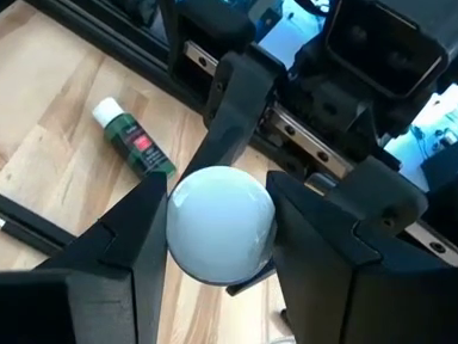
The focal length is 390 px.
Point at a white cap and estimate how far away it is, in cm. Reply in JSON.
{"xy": [109, 110], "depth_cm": 38.2}
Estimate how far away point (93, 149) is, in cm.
37.4
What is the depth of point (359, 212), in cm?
15.1
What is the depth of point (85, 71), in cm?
43.6
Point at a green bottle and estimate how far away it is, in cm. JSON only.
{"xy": [137, 148], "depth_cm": 37.1}
